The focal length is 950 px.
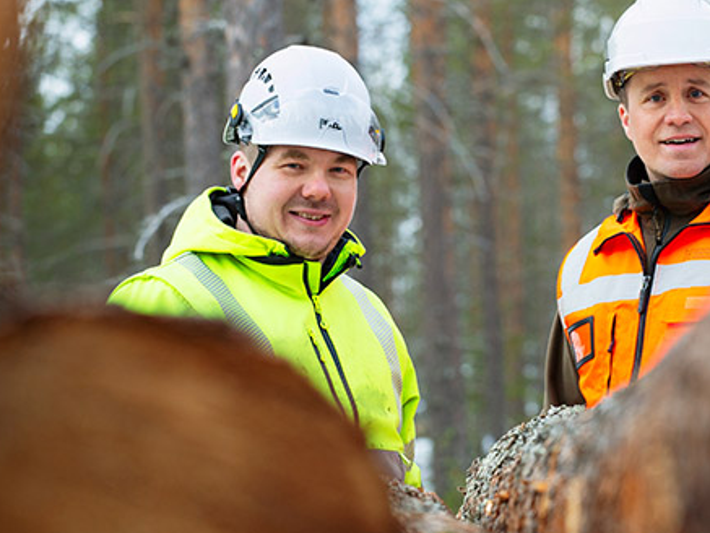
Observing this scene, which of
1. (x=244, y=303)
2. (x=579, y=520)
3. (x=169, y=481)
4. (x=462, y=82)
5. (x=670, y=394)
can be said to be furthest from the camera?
(x=462, y=82)

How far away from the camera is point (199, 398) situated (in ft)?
3.91

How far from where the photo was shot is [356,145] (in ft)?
12.8

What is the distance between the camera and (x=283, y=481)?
1187 millimetres

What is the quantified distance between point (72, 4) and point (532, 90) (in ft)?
35.4

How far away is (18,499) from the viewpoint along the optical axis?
3.64 feet

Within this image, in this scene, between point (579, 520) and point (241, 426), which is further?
point (579, 520)

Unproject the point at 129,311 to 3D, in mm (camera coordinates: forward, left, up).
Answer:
(1275, 291, -59)

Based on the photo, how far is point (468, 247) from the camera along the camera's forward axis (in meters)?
24.1

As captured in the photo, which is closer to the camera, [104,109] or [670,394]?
[670,394]

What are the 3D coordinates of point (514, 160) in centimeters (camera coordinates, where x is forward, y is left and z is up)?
(2087, -354, 236)

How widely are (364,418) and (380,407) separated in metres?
0.11

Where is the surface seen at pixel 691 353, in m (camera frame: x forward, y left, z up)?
(1.40, -0.52, -0.13)

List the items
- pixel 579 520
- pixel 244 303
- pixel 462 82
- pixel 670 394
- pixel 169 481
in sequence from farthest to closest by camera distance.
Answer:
pixel 462 82 > pixel 244 303 > pixel 579 520 > pixel 670 394 > pixel 169 481

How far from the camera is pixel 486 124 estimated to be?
15459 millimetres

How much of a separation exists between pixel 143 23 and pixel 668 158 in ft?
41.2

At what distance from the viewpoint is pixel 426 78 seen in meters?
11.8

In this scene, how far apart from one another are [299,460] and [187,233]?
2778mm

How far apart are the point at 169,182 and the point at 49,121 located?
206 cm

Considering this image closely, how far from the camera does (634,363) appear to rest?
12.4 ft

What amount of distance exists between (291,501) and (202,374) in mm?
194

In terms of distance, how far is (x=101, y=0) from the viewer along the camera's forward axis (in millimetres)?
17313

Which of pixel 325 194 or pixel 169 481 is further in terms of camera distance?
pixel 325 194
